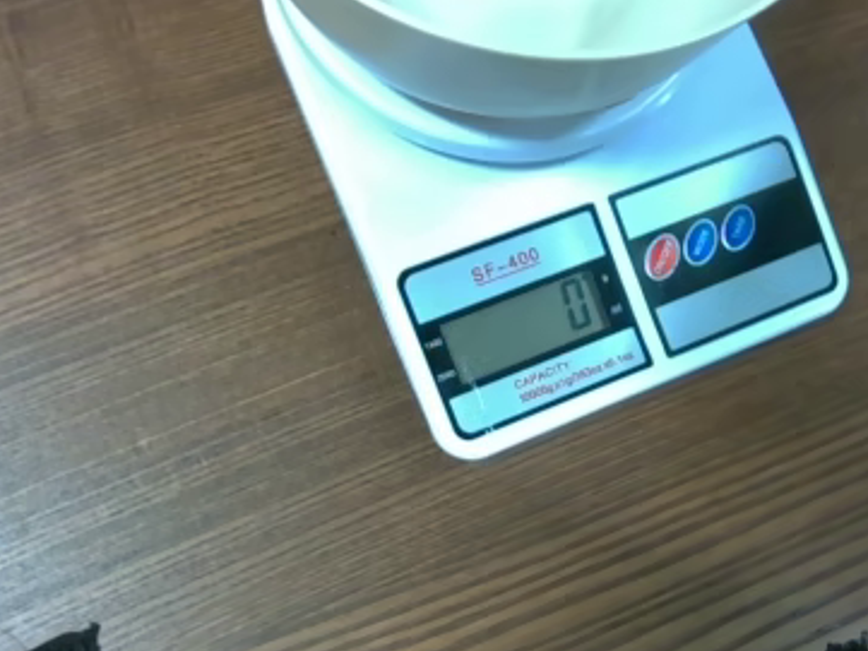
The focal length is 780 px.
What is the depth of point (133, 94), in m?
0.254
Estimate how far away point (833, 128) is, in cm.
28.8
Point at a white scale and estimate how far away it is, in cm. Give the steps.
Location: (587, 272)
Edge pixels: (349, 224), (762, 59)
Apparent size = √((762 − 349)² + (224 − 59)²) = 445 px
Actual size ≈ 14.9 cm
Depth = focal length × actual size / apparent size = 780 × 14.9 / 445 = 26.1 cm
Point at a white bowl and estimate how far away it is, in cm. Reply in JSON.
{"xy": [566, 63], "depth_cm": 16.7}
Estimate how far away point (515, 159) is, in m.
0.239
